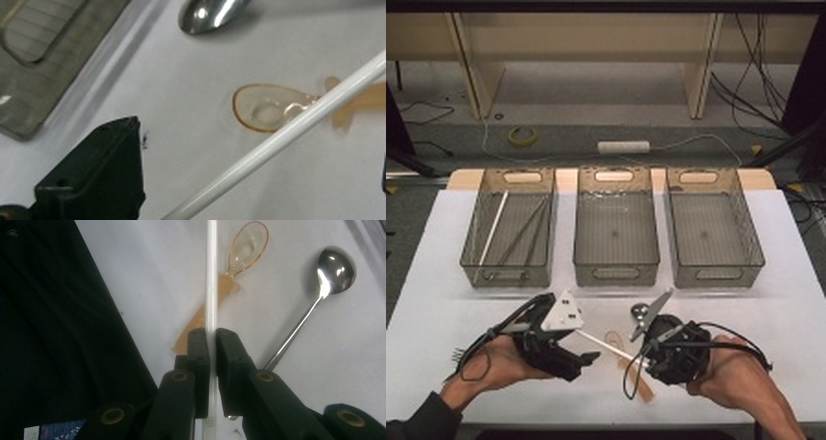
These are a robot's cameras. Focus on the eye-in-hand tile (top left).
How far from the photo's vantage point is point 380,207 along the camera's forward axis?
6.22 inches

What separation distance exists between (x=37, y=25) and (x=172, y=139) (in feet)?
0.42

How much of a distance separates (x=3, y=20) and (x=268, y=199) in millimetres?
147

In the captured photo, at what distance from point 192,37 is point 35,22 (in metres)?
0.11

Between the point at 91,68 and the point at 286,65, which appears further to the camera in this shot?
the point at 91,68

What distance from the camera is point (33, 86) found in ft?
0.66

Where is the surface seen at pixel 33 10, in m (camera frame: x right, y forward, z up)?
(-0.107, 0.258, 0.067)

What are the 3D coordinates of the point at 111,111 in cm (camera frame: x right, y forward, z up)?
(-4.6, 21.4, -0.1)

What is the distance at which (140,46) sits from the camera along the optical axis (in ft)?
0.75

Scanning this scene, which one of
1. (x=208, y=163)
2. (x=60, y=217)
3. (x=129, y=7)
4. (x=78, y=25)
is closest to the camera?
(x=60, y=217)

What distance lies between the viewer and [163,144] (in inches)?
7.76

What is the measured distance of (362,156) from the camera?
0.557 ft

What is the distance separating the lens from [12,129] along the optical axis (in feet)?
0.66

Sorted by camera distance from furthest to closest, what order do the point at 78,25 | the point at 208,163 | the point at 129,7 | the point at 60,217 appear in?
the point at 129,7
the point at 78,25
the point at 208,163
the point at 60,217

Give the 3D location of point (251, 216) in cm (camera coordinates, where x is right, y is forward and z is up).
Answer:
(2.9, 17.1, -5.1)

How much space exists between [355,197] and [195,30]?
0.13 m

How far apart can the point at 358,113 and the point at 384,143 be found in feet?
0.07

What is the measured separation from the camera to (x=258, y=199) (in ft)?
0.57

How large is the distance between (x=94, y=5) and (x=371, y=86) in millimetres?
162

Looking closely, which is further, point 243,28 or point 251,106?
point 243,28

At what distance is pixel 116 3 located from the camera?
233mm

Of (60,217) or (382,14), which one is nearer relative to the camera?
(60,217)

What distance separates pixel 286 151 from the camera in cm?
18.0
